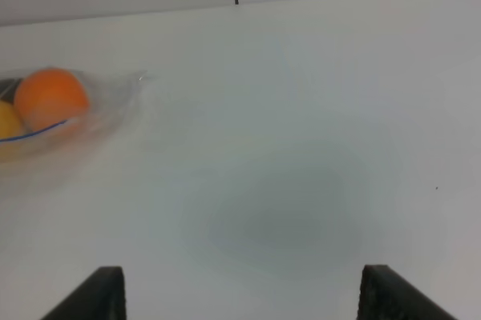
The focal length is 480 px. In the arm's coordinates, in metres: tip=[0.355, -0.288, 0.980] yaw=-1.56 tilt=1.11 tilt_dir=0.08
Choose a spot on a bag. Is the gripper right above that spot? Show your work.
Bag: at (41, 111)
Going straight down, the gripper lands: below the picture
Gap right in the picture ≈ -0.212 m
Gap up in the picture ≈ 0.315 m
Picture right, in the arm's axes = (cos(yaw), sin(yaw)) = (cos(-1.56), sin(-1.56)) = (0.011, -1.000)
Picture up, in the arm's axes = (-sin(yaw), cos(yaw)) = (1.000, 0.011)
Move = gap right × picture right + gap up × picture up = -0.212 × (0.011, -1.000) + 0.315 × (1.000, 0.011) = (0.313, 0.215) m
Goal = tip + move = (0.355, -0.288) + (0.313, 0.215) = (0.668, -0.073) m
Distance to move = √(0.313² + 0.215²) = 0.380 m
Lined up (within 0.02 m)? 0.380 ≥ 0.02, so no
